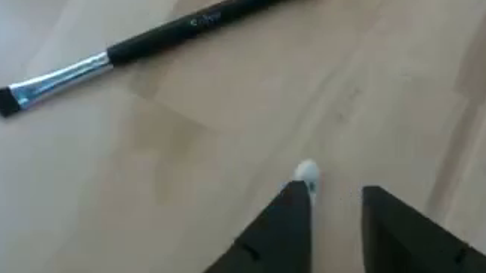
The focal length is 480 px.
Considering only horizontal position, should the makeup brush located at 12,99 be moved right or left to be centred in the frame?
right
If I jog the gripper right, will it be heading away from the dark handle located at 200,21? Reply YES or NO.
YES
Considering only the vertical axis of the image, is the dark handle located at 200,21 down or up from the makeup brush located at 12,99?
up
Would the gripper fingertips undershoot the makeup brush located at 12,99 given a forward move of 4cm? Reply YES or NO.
YES
